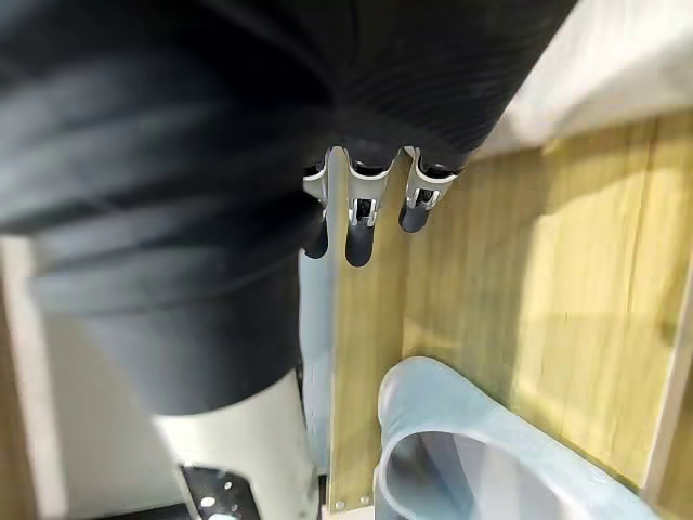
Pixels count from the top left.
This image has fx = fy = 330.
[INFO] depth to pixel (531, 235): 0.159 meters
[INFO] camera-to-pixel (201, 415) distance: 0.057 meters
[INFO] depth of pixel (265, 483): 0.066 meters
[INFO] pixel (420, 166) ↔ pixel (265, 483) distance: 0.114 meters
[INFO] Euclidean pixel (201, 415)–pixel (627, 80): 0.162 meters
[INFO] pixel (627, 80) depth value: 0.110 meters
[INFO] estimated 3D distance, pixel (360, 221) to pixel (531, 235): 0.083 meters
